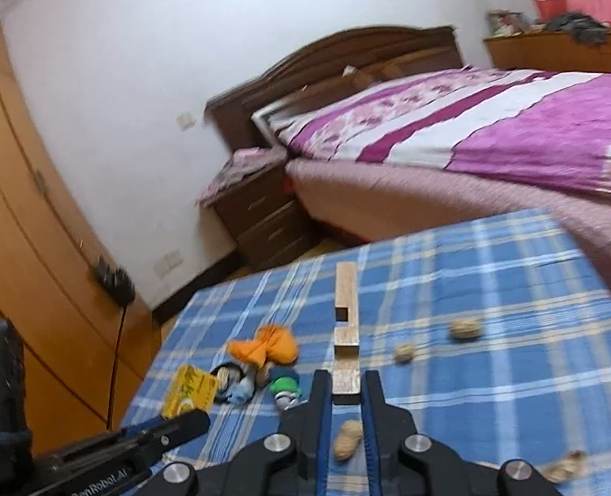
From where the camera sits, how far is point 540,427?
0.491ft

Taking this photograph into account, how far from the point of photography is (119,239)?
5.590ft

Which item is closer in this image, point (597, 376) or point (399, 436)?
point (399, 436)

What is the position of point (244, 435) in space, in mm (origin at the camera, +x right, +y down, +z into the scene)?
(-59, 165, 260)

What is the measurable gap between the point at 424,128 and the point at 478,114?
0.223 m

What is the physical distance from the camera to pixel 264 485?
2.25 inches

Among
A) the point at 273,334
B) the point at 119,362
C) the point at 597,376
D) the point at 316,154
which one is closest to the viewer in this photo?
the point at 597,376

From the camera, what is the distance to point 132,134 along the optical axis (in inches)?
63.26

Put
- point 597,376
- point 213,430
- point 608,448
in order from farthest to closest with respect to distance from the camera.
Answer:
point 213,430 → point 597,376 → point 608,448

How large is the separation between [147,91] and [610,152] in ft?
6.563

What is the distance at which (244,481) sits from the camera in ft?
0.189

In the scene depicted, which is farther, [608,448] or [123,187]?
[123,187]

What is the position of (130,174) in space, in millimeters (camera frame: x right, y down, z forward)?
(-989, -444, 1656)

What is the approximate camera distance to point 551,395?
0.164 meters

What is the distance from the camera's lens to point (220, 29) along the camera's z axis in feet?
5.355

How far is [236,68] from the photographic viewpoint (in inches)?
68.54

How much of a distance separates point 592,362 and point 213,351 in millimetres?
407

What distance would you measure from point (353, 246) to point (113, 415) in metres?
1.186

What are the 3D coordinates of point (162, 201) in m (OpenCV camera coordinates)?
(-0.820, -0.285, 1.765)

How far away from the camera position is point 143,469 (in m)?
0.117

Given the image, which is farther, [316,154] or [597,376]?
[316,154]

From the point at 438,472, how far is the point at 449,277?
290 millimetres

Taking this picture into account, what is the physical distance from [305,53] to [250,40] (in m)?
0.354
